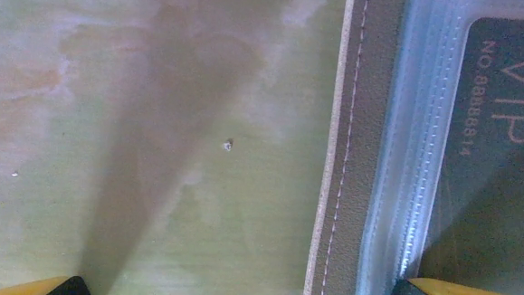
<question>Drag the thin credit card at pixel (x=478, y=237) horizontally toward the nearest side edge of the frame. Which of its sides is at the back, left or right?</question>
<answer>left</answer>
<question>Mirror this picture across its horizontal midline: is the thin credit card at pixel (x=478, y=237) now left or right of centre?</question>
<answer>right</answer>
